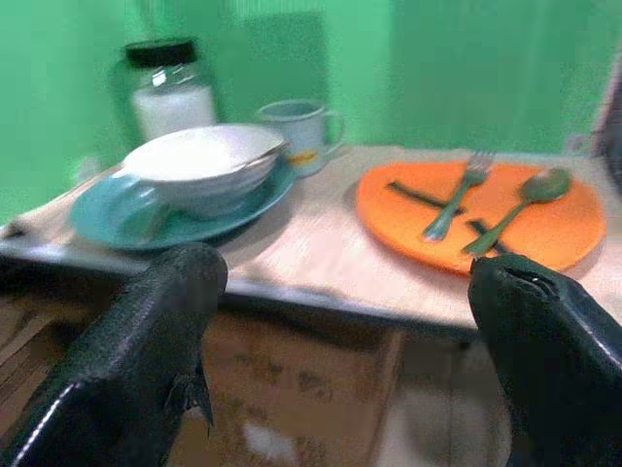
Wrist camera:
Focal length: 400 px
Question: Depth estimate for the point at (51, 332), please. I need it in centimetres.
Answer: Around 54.6 centimetres.

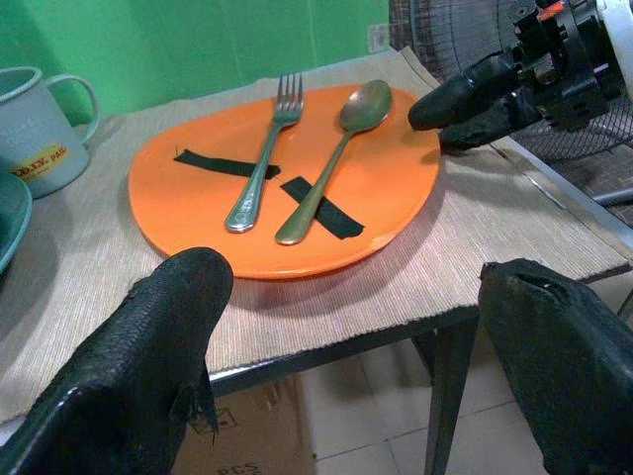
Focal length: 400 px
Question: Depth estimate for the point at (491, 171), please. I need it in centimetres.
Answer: Around 26.2 centimetres.

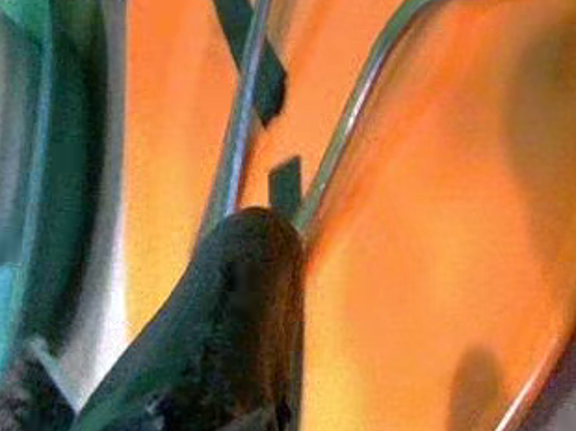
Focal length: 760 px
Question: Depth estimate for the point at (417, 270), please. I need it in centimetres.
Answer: Around 12.7 centimetres.

